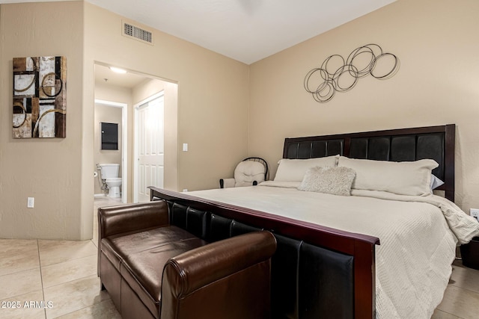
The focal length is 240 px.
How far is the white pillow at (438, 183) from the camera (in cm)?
222.7
